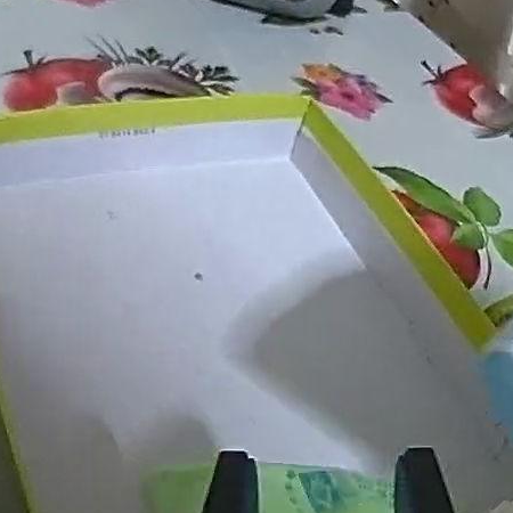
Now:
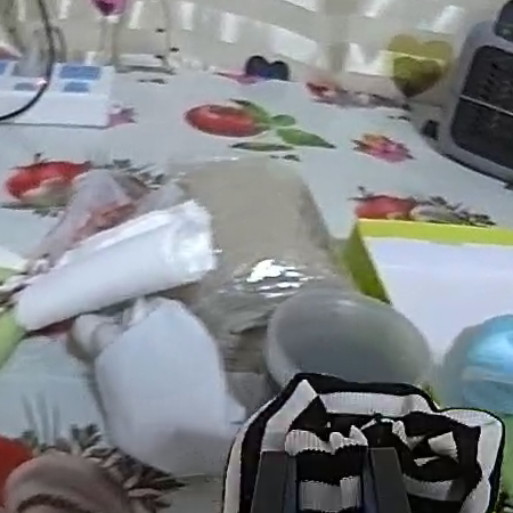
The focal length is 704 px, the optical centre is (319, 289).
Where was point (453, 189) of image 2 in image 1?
[177, 33]
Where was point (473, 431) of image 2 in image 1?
moved
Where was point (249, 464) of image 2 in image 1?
moved
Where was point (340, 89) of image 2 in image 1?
out of view
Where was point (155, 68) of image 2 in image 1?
out of view
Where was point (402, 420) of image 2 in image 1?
moved
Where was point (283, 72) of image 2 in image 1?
out of view
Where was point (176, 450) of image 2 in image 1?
out of view
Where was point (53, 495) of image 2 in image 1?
out of view
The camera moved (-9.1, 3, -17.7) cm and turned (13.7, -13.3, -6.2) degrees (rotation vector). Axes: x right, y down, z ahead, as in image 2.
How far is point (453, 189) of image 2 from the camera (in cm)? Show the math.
Match in image 1: (177, 33)
Lens distortion: too large to triangulate
Estimated depth ≈ 58.7 cm
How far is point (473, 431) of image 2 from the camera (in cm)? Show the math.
Match in image 1: it moved, so can't triangulate
Estimated depth ≈ 13.8 cm
